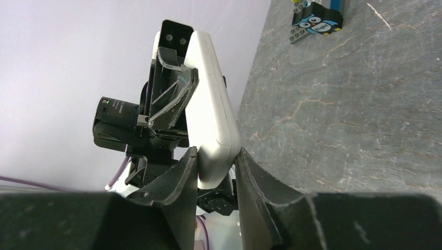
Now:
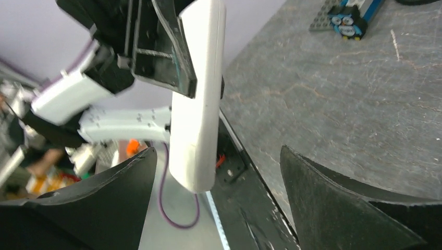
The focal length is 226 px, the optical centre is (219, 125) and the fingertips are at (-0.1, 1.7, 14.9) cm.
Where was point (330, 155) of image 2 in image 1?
[367, 169]
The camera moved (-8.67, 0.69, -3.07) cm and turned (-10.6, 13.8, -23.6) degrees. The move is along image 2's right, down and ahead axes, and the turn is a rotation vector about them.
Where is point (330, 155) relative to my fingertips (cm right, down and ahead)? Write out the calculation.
Same point in image 1: (367, 169)
Lens distortion: small
Corrected for the turn = (367, 169) rotated by (10.6, -13.8, 23.6) degrees = (279, 163)
Parallax in x = 279 - 330 = -51 px
Pixels from centre = 279 - 219 = 60 px
Depth = (focal length * move right - pixels from centre * move ahead) / parallax = (226 * (-8.67) - 60 * (-3.07)) / (-51) = (-1959.42 - (-184.2)) / (-51) = -1775.22 / (-51) = 34.8 cm
Right of the camera ~ 17.3 cm
Down from the camera ~ 4.8 cm
Offset = (right, down, depth) - fingertips = (17.3, 4.8, 34.8) - (-0.1, 1.7, 14.9) = (17.4, 3.1, 19.9) cm
Between the fingers? no
